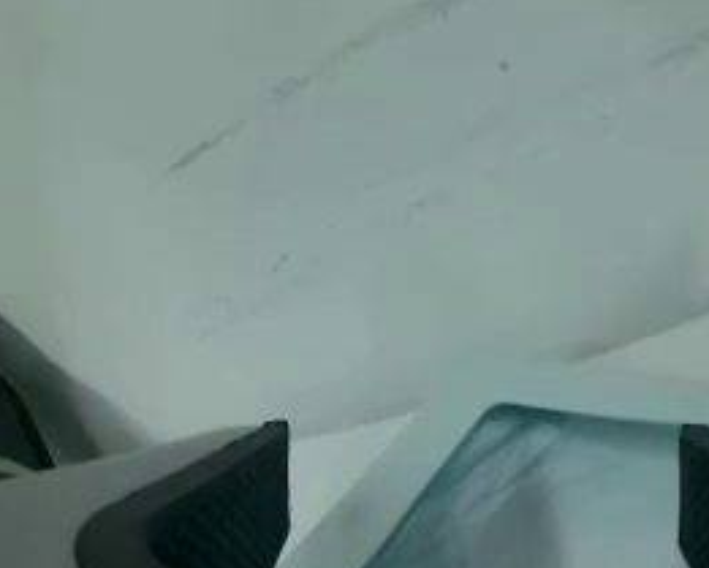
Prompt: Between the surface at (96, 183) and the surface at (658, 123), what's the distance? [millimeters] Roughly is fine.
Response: 574

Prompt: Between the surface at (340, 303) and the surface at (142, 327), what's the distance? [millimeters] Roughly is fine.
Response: 287

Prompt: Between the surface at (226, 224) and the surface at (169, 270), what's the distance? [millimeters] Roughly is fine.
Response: 108

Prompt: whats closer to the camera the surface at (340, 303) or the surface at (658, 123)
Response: surface at (658, 123)

